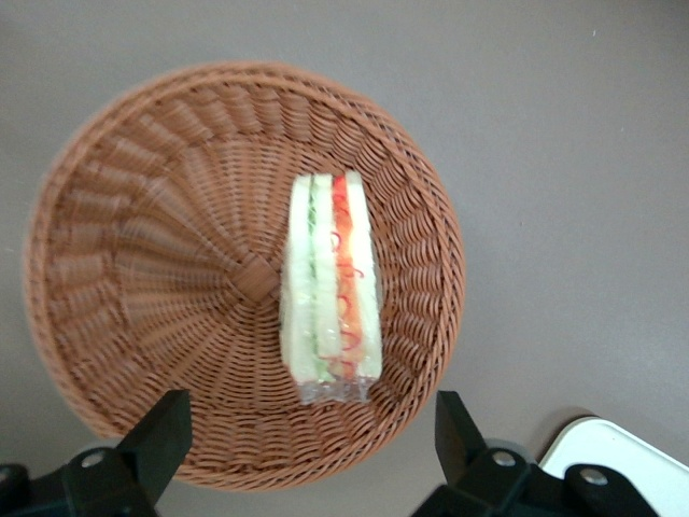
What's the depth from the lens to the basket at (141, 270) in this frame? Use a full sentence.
The basket at (141, 270) sits 31.4 centimeters from the camera.
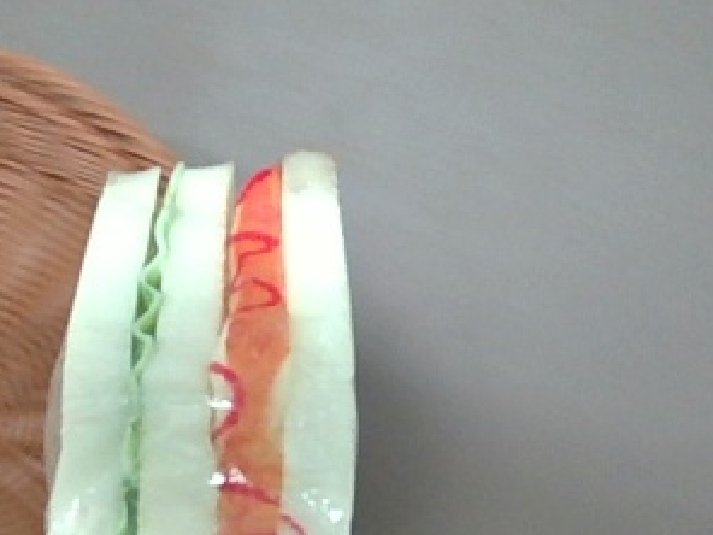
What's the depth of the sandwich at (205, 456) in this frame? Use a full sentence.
The sandwich at (205, 456) sits 14.3 centimeters from the camera.
